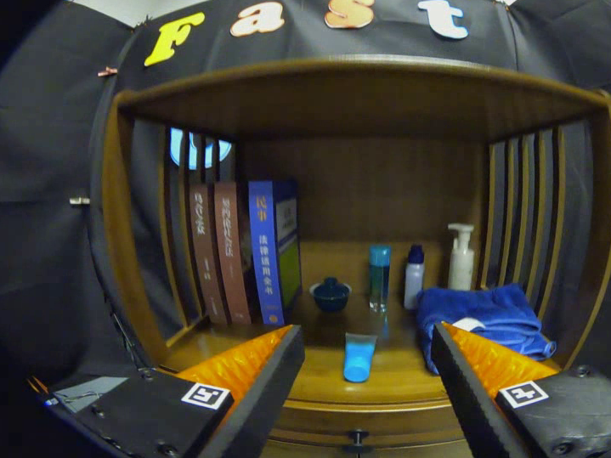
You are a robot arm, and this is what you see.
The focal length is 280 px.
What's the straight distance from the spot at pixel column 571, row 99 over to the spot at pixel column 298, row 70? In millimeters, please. 321 millimeters.
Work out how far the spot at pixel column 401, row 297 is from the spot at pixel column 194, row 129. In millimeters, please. 560 millimeters.
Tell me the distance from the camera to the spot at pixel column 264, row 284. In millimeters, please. 455 millimeters.
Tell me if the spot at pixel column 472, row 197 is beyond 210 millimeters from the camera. Yes.
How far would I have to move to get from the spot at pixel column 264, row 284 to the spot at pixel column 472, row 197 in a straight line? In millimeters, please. 464 millimeters.
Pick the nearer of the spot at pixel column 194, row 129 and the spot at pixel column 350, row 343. The spot at pixel column 350, row 343.
